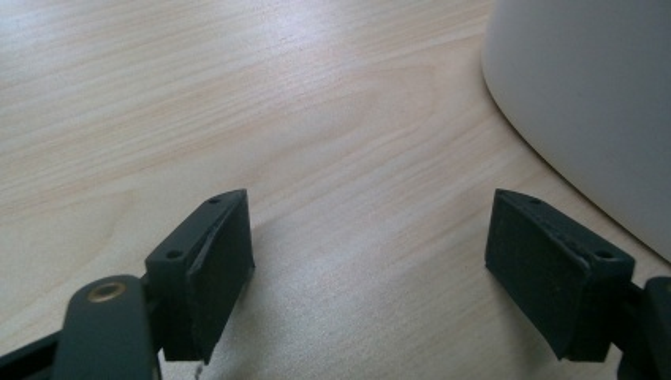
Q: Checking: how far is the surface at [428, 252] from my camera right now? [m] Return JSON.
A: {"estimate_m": 0.127}
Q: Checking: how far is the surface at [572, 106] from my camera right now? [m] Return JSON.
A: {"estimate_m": 0.127}
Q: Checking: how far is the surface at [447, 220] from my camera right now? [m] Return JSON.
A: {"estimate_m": 0.133}
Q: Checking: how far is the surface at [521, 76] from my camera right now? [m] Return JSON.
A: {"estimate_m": 0.142}
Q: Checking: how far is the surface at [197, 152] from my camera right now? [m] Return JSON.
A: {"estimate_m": 0.145}
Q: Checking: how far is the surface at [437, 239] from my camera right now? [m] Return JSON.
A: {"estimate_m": 0.130}
